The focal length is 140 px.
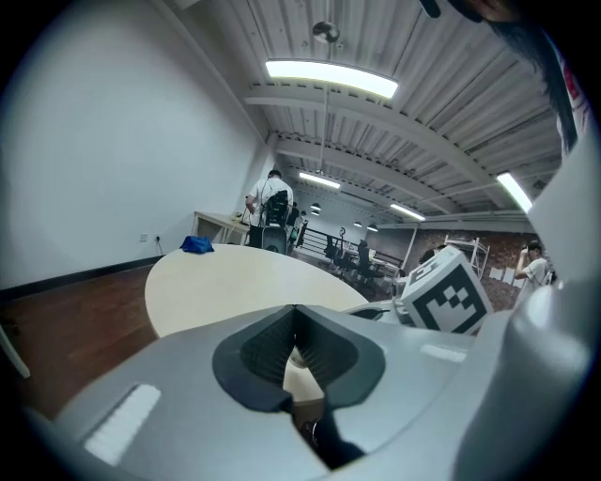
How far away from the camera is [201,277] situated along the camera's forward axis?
41.6cm

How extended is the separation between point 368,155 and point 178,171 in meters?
3.322

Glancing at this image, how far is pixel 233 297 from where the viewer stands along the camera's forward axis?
0.390 meters

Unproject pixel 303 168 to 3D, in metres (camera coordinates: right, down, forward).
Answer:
(0.191, -2.283, 4.297)

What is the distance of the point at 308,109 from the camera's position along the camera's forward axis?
1843 mm

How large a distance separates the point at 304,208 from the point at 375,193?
7.808 ft

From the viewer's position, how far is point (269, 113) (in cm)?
215.7

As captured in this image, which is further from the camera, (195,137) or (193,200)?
(193,200)

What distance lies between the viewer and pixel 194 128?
47.44 inches

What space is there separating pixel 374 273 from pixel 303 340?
11.043 feet

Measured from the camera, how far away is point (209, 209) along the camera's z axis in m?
2.053

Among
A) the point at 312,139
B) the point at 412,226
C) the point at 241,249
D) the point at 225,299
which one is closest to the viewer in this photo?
the point at 225,299

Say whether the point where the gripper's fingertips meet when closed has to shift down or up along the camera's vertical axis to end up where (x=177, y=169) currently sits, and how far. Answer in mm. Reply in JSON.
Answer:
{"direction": "up", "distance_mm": 867}

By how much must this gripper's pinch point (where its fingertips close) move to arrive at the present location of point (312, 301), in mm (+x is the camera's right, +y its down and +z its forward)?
(49, 192, 418)

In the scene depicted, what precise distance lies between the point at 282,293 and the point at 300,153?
3.212 meters

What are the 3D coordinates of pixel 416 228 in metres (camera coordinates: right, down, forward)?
(3.934, -0.339, 3.882)

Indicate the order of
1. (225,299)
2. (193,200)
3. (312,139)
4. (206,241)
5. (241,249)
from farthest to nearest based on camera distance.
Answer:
(312,139) → (193,200) → (241,249) → (206,241) → (225,299)

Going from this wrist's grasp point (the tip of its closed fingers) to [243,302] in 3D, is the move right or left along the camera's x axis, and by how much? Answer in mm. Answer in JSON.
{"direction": "left", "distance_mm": 170}

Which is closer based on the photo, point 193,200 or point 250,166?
point 193,200

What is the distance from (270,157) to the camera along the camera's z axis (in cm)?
296.1

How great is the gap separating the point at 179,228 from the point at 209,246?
148.4cm

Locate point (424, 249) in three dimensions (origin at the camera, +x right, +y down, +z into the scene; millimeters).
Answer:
(3907, 323, 3485)

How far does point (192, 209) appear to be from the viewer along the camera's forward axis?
5.589 ft

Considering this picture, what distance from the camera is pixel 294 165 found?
433.7 cm

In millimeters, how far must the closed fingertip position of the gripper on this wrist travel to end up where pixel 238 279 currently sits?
469

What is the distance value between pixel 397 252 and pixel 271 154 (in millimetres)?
4821

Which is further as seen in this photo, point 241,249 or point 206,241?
point 241,249
